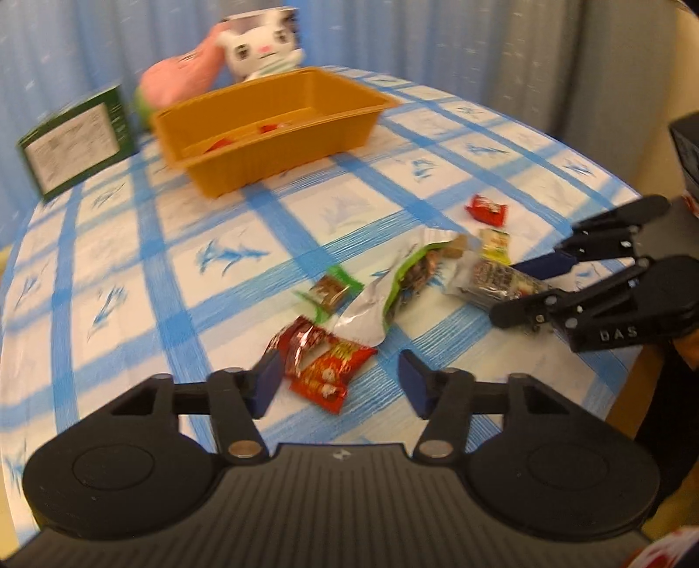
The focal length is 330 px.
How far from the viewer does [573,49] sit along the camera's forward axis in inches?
31.57

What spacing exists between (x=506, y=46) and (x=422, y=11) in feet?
1.55

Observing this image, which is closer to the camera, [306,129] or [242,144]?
[242,144]

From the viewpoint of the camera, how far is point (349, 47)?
0.76 m

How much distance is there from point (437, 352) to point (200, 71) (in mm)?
618

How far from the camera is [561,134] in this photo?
110.0 cm

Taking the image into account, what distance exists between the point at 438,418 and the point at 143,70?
943 millimetres

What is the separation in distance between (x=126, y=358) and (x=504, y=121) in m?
0.62

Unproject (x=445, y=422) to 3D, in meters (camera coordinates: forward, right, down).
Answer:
(0.069, 0.025, 0.035)

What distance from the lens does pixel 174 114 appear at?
37.6 cm

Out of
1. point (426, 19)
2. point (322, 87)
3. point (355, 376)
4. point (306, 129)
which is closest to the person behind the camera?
point (355, 376)

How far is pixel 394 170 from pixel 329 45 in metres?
0.67

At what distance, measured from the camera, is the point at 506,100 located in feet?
3.52

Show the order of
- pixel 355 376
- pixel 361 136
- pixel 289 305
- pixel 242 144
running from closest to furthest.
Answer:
1. pixel 355 376
2. pixel 289 305
3. pixel 242 144
4. pixel 361 136

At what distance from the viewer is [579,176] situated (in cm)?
35.3

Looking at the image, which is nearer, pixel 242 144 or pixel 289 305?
pixel 289 305

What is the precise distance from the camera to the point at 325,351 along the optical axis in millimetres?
188

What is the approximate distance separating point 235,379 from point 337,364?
3.59 inches

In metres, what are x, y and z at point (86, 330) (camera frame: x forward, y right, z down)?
(0.215, -0.219, 0.046)

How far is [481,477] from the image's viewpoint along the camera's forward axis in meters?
0.05

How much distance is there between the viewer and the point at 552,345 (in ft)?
0.64

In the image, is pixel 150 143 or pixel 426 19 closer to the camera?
pixel 150 143

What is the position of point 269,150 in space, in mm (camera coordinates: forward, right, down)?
(312, -73, -130)
